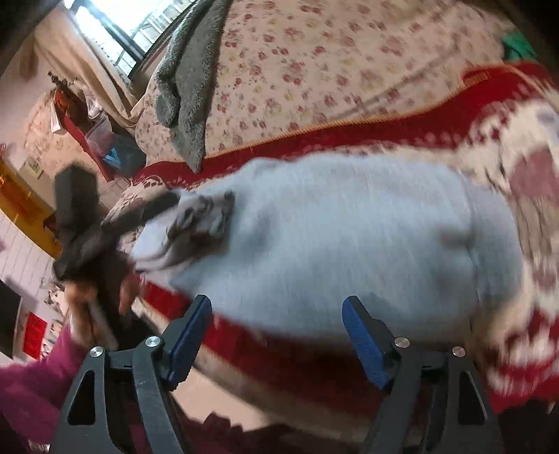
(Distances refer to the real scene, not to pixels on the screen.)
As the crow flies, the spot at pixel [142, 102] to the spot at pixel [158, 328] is 109.4 cm.
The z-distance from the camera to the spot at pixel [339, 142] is 40.7 cm.
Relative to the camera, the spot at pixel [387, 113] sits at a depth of 35.5 cm.
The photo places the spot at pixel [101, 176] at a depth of 119.6 cm.
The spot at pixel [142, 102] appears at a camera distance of 78.3 cm.
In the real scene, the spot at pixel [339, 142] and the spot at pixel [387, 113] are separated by 13.3 cm, point to point.
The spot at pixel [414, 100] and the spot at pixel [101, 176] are 187.5 cm apart.
